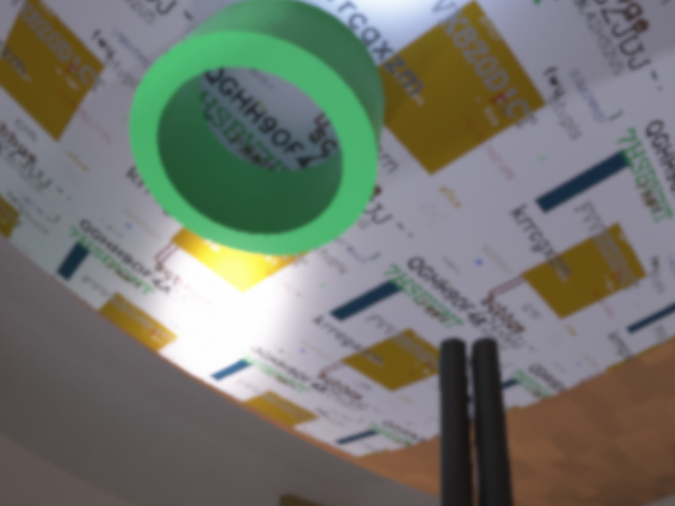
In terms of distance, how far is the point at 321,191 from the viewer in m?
0.209

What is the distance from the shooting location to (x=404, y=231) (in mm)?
257

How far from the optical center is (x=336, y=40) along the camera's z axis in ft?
0.541

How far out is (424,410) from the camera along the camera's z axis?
1.313ft

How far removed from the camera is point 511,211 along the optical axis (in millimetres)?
238

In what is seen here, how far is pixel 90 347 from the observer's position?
1.795 meters

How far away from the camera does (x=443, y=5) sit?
17.0 centimetres

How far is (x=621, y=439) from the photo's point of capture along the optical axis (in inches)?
17.45

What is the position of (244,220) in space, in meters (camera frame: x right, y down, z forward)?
(-0.042, -0.014, 0.210)

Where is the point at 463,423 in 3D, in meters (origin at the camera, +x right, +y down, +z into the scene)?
(0.027, 0.039, 0.100)

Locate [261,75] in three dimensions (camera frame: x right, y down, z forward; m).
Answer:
(-0.036, -0.078, 0.203)

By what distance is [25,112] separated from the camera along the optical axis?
0.761 feet
